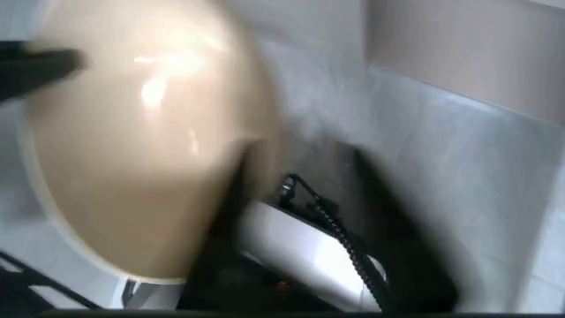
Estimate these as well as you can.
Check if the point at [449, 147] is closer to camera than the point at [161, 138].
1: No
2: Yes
1
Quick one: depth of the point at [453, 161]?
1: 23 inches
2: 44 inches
1
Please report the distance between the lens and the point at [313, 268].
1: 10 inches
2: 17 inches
2
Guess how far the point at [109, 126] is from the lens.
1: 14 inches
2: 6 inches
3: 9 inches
2
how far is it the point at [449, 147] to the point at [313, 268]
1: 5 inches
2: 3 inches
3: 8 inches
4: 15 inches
4
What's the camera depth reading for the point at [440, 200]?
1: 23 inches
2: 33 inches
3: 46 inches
1
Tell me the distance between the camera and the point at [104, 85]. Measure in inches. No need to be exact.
6 inches
